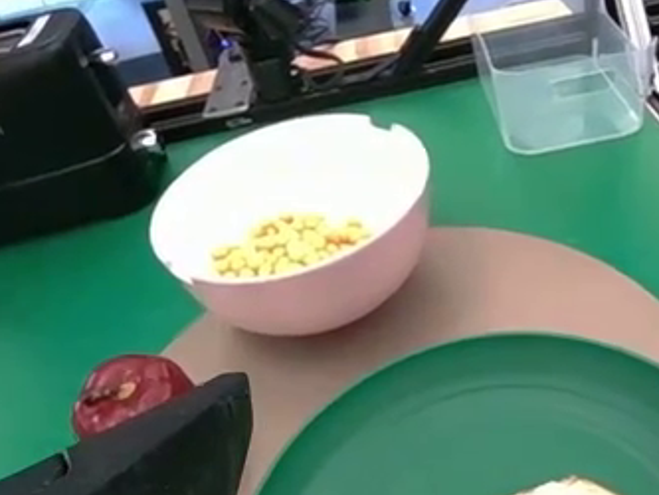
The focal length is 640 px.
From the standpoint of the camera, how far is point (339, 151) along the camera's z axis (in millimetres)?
501

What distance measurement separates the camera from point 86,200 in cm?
64.1

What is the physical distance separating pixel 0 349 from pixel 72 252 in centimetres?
11.8

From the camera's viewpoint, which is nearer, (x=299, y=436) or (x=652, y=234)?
(x=299, y=436)

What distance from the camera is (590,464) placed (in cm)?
30.2

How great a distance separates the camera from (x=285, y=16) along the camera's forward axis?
0.69m

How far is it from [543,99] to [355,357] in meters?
0.27

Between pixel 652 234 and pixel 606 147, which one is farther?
pixel 606 147

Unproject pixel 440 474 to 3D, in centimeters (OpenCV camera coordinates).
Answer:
(5.8, 11.8, 32.4)

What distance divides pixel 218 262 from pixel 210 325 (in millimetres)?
55

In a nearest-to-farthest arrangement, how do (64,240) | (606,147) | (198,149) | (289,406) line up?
(289,406) < (606,147) < (64,240) < (198,149)

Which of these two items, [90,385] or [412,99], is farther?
[412,99]

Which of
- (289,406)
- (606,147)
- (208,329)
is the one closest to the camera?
(289,406)

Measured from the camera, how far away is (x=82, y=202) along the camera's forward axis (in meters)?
0.64

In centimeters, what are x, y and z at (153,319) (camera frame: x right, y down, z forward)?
(-13.2, 5.6, 51.7)

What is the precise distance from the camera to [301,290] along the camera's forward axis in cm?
37.0

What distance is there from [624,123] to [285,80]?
0.36 m

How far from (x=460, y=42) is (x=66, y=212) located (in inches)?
17.51

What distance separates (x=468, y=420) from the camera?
341 millimetres

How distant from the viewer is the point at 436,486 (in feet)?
1.05

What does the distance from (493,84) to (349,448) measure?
0.33 meters

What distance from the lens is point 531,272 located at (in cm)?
44.3

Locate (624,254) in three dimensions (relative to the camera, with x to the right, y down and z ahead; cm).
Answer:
(21.1, 0.4, 43.5)
